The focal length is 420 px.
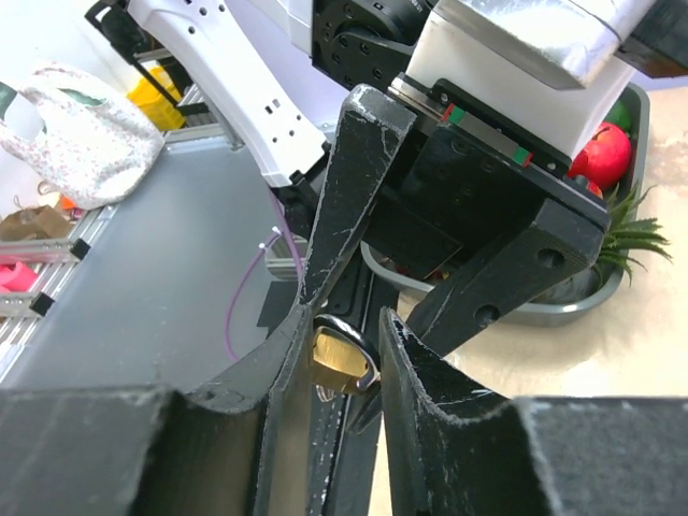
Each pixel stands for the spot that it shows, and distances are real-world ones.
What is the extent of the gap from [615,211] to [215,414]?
1.311 feet

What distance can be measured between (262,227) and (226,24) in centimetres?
30.3

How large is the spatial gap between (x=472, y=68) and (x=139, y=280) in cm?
62.4

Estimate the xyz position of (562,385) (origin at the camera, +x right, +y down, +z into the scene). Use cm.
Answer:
(18.9, 10.8, 37.7)

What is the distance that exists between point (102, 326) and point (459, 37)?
2.064 feet

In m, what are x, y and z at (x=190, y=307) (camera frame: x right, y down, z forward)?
(-0.215, 0.058, 0.562)

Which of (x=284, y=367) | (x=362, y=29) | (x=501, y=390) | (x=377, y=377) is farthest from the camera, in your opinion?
(x=501, y=390)

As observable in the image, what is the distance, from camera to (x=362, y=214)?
5.75 inches

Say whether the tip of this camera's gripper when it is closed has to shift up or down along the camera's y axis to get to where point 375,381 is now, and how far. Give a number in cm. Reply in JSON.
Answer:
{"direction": "down", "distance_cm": 2.8}

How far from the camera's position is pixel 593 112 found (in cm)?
11.4

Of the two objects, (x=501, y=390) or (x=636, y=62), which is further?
(x=501, y=390)

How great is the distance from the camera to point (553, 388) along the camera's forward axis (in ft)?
1.239

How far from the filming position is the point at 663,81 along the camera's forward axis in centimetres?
56.8

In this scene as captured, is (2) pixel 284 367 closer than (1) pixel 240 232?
Yes

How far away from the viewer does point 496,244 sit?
14.0 centimetres

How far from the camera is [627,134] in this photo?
0.475m

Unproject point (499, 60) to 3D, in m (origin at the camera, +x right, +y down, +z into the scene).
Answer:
(0.040, -0.055, 0.113)

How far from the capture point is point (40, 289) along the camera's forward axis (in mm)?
686

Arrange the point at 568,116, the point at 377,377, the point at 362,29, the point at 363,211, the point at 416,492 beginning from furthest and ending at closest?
the point at 362,29 > the point at 377,377 > the point at 363,211 > the point at 568,116 > the point at 416,492

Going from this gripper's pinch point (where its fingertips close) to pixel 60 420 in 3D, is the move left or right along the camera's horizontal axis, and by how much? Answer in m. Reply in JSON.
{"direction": "left", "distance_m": 0.021}

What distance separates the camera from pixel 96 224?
75.9 centimetres

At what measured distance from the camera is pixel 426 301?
181 millimetres

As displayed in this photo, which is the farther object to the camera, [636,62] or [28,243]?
[28,243]

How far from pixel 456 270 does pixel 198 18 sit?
31.5cm

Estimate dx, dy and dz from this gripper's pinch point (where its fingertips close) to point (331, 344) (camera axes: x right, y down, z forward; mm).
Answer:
(-7, 14, 18)

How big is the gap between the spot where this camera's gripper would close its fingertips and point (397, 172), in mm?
55

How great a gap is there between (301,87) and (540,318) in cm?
53.6
